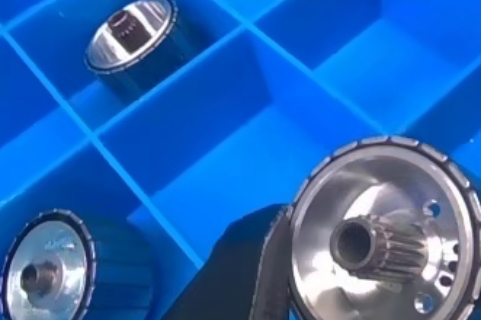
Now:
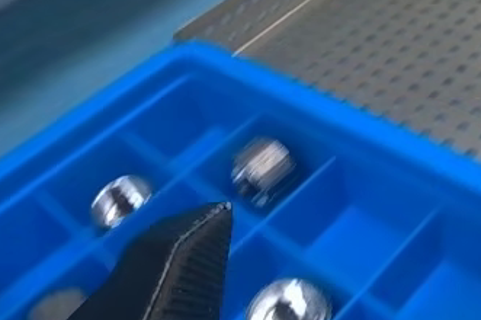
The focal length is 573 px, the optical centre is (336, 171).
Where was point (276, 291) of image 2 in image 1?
out of view
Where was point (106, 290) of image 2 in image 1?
on the gripper
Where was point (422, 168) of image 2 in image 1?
out of view
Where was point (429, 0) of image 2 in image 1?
out of view
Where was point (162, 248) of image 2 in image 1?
on the gripper
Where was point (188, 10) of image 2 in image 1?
out of view
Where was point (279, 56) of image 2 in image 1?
out of view
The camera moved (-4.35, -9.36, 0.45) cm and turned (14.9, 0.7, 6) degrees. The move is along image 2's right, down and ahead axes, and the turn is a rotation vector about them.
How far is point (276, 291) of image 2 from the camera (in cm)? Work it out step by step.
Match in image 1: out of view, so can't triangulate
Depth ~ 22.8 cm
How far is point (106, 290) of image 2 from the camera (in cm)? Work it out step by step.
Match in image 1: it moves with the camera, so can't triangulate
Depth ~ 7.3 cm
